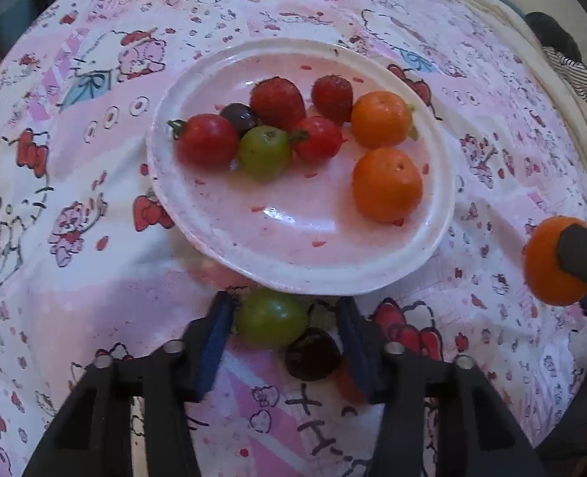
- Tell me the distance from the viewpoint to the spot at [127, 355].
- 9.5cm
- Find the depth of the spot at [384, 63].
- 17.5cm
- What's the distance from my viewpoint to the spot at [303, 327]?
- 10.5cm
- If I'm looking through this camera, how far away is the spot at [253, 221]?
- 13.4cm
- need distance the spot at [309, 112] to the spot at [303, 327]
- 14.4cm
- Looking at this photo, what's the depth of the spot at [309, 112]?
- 16.6cm
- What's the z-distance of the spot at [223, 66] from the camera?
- 14.6cm
